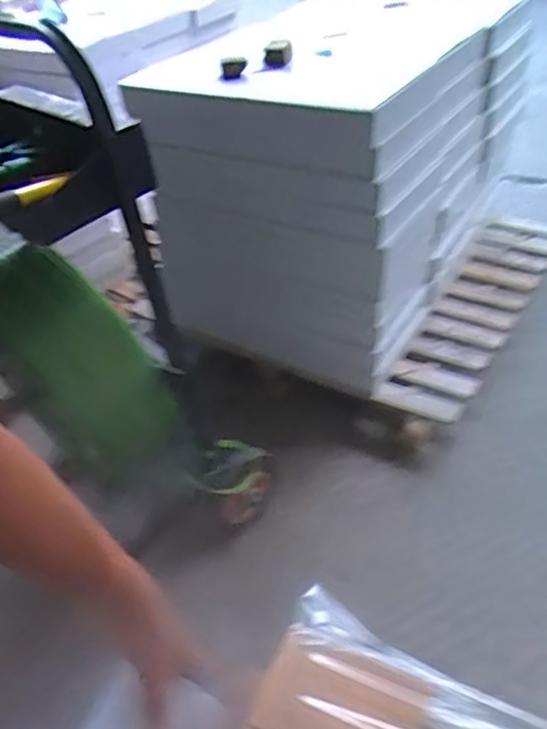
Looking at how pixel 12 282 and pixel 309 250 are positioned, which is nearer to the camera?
pixel 12 282

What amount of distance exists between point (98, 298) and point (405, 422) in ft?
2.637

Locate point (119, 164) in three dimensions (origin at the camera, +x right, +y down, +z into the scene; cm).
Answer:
(-22.1, -28.7, 86.1)

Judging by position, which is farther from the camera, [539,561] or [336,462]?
[336,462]

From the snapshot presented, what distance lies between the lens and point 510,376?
5.556 feet

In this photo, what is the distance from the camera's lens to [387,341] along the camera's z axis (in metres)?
1.371

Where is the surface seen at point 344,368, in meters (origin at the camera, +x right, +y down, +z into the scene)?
(0.169, 0.010, 1.465)

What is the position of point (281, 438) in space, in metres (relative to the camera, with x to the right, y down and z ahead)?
(0.019, 0.188, 1.554)

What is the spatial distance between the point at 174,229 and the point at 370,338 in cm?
58.3

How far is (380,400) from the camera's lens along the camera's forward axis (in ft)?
4.787

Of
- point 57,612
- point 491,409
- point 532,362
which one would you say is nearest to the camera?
point 57,612

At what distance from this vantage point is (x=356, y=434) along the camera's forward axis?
4.989 feet

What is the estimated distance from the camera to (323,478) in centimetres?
147.7

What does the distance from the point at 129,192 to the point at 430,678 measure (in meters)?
0.760

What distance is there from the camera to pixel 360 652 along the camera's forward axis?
0.319m

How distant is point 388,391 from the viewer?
1.441 metres

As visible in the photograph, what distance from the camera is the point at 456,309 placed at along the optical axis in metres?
1.699

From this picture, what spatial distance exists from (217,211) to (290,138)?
0.306 metres

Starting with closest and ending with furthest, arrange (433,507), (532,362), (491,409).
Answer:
(433,507)
(491,409)
(532,362)

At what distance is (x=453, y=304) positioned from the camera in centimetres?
171.3

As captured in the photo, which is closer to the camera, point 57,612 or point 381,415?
point 57,612

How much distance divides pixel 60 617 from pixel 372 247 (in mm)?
986

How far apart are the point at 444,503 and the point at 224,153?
92.0cm
